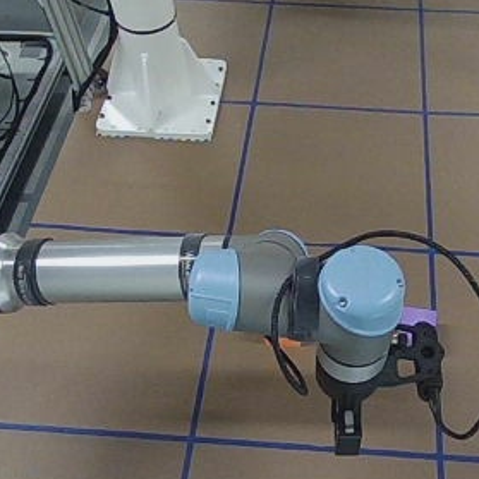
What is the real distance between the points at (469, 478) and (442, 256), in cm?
42.3
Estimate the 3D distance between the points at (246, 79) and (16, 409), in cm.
89.7
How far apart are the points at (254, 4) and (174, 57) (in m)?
0.471
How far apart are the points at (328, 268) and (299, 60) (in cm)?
113.8
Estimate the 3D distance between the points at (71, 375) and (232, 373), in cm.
27.7
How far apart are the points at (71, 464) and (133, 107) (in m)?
0.807
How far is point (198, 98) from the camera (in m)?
1.456
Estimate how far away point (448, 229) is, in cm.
126.7
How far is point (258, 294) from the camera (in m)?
0.561
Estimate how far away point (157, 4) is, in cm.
123.3
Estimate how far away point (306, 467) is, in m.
0.995
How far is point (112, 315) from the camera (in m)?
1.153
